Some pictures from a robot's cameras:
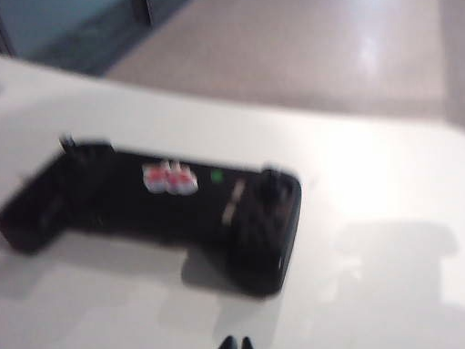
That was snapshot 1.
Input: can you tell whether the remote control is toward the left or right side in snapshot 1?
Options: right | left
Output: left
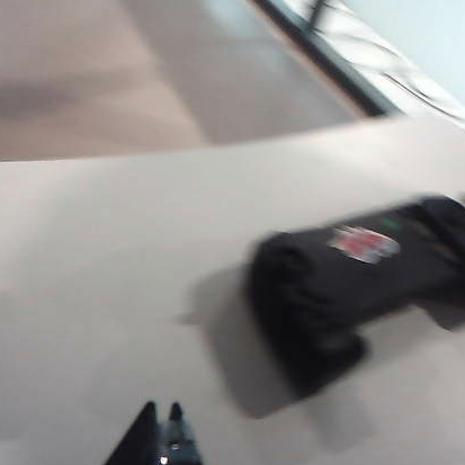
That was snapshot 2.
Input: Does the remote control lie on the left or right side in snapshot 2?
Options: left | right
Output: right
